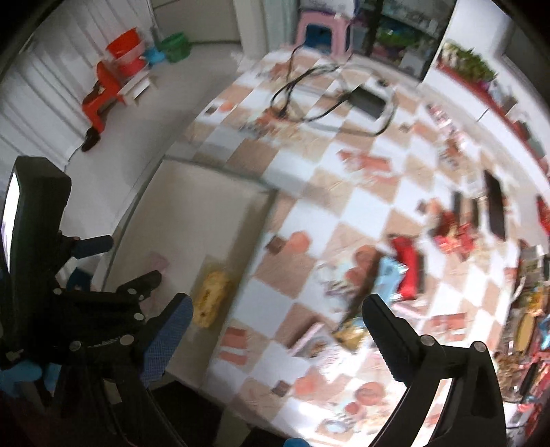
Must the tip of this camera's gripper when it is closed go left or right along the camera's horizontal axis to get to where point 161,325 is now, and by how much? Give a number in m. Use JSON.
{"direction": "left", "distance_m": 0.051}

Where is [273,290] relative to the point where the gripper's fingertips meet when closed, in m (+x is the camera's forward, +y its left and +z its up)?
(0.145, 0.006, -0.036)

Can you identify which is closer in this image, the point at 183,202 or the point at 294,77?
the point at 183,202

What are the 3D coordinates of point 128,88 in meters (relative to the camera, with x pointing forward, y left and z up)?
(1.048, 1.163, 1.142)

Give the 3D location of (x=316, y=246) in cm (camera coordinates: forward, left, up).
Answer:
(28.5, -5.4, -1.6)

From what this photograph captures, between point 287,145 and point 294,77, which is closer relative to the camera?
point 287,145

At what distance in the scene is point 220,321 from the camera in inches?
9.97

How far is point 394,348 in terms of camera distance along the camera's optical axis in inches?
2.75

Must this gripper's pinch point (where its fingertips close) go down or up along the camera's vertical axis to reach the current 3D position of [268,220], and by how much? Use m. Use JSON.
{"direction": "up", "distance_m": 0.056}

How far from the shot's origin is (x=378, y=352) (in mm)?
242

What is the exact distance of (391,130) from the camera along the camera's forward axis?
0.329 metres

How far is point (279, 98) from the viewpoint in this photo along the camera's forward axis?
358 millimetres

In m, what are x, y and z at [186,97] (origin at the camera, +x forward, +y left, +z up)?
(1.164, 0.635, 0.970)

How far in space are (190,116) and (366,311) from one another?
1395 millimetres

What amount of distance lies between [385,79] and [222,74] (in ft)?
4.410

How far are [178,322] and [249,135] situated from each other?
326 mm

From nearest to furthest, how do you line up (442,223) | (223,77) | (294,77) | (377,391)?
(377,391) → (442,223) → (294,77) → (223,77)

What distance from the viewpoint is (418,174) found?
303 millimetres

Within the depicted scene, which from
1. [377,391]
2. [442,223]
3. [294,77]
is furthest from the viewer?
[294,77]

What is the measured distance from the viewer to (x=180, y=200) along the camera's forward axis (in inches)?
12.08

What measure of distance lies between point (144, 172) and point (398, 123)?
4.022 feet

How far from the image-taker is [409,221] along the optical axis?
285 millimetres

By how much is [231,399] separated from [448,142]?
631mm

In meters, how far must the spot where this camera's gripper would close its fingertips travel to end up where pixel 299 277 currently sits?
0.151

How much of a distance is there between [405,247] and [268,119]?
0.311m

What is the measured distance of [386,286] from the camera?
9.44 inches
